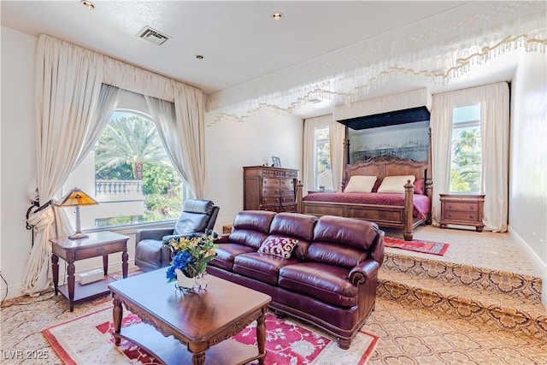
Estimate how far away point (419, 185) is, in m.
5.656
